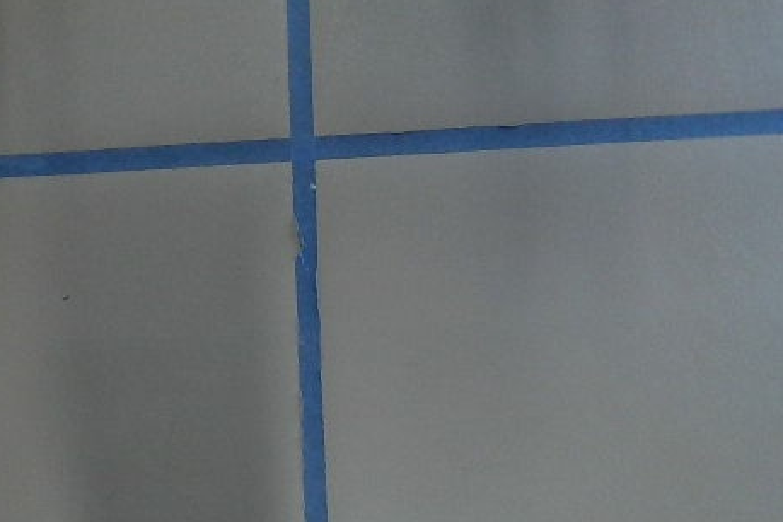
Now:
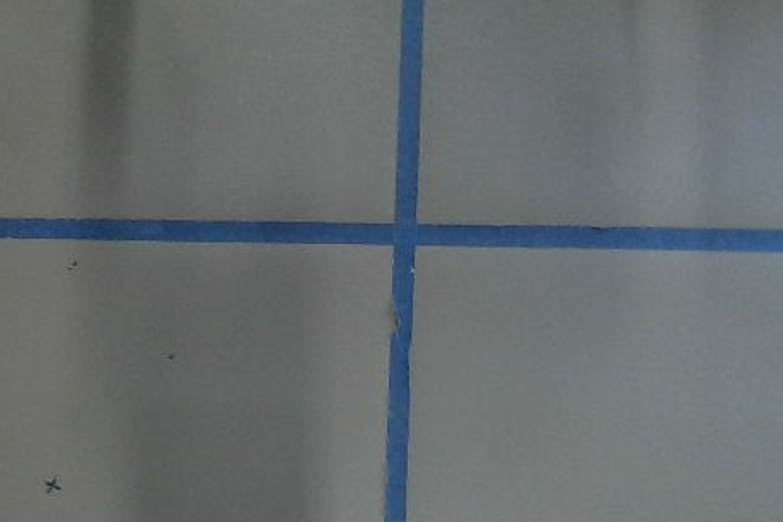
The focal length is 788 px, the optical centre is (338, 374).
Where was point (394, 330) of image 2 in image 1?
[299, 252]
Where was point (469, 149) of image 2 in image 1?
[364, 51]
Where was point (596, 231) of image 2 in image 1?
[503, 130]
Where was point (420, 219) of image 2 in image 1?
[317, 131]
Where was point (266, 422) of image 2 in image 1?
[172, 359]
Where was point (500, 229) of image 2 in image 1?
[402, 135]
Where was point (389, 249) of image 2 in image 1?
[287, 167]
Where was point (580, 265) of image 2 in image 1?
[490, 168]
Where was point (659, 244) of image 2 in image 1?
[571, 139]
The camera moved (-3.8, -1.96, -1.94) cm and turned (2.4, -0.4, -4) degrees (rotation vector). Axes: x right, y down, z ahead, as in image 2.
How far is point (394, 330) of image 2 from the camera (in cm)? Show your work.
Match in image 1: (299, 252)
Lens distortion: small
With the camera's turn undone = (299, 252) rotated by (-2.4, 0.4, 4) degrees = (312, 283)
Disparity in x = 312 - 394 = -82 px
Pixels from centre = 312 - 338 = -26 px
Depth = (focal length * move right - pixels from centre * move ahead) / disparity = (788 * (-3.8) - (-26) * (-1.94)) / (-82) = (-2994.4 - 50.44) / (-82) = -3044.84 / (-82) = 37.1 cm
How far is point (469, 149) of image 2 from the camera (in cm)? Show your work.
Match in image 1: (364, 51)
Lens distortion: small
With the camera's turn undone = (364, 51) rotated by (-2.4, 0.4, 4) degrees = (390, 92)
Disparity in x = 390 - 469 = -79 px
Pixels from centre = 390 - 338 = 52 px
Depth = (focal length * move right - pixels from centre * move ahead) / disparity = (788 * (-3.8) - 52 * (-1.94)) / (-79) = (-2994.4 - (-100.88)) / (-79) = -2893.52 / (-79) = 36.6 cm
